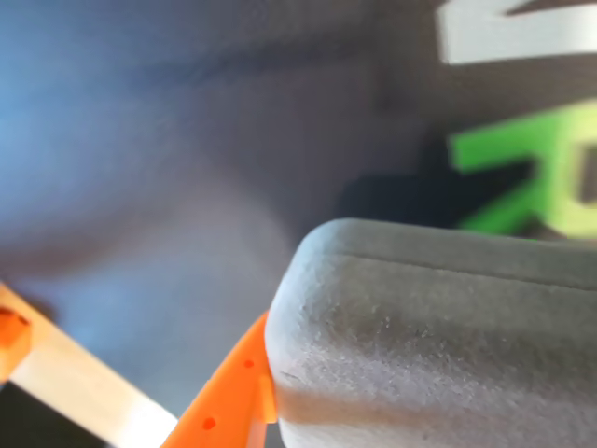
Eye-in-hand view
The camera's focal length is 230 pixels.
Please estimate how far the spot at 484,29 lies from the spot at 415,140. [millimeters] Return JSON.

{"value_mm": 40}

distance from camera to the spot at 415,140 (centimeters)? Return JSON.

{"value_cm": 9.4}

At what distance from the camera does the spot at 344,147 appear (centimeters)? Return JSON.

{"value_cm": 10.4}

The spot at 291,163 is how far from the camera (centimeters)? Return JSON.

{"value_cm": 11.5}

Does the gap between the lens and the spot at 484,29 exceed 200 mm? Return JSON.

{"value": false}

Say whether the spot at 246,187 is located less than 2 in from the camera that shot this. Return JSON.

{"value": false}

